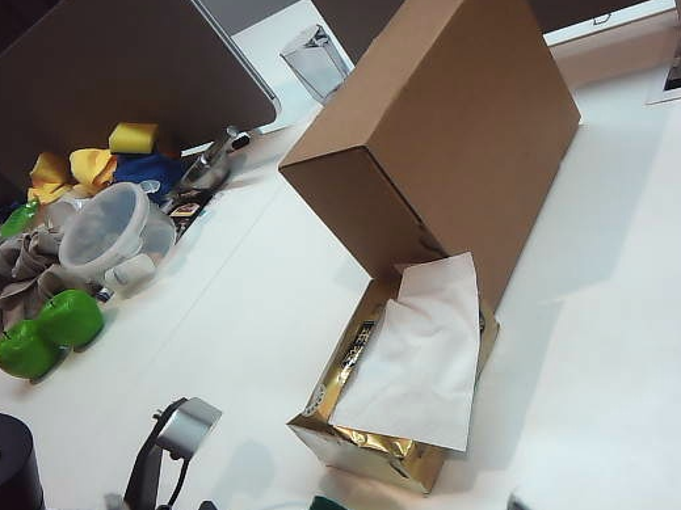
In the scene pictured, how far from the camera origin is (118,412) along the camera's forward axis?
682mm

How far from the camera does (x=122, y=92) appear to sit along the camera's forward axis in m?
1.101

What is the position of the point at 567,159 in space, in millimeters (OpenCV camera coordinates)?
(201, -85, 523)

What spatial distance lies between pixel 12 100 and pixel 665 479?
1.347 metres

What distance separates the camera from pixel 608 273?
16.04 inches

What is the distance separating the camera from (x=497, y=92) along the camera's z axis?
1.481ft

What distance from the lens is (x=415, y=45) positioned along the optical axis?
1.393 ft

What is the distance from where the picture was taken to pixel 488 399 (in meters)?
0.393

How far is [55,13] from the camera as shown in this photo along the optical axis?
100.6cm

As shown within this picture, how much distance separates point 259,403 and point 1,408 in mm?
556

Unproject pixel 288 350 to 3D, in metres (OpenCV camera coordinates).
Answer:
(-0.050, 0.092, 0.573)

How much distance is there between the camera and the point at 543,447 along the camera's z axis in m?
0.345

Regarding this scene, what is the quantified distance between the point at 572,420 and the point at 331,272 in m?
0.327

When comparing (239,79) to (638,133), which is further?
(239,79)

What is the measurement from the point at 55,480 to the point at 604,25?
0.773 m

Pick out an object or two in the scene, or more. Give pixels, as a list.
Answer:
- clear glass mug [314,59]

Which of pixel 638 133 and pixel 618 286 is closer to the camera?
pixel 618 286

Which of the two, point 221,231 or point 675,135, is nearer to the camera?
point 675,135
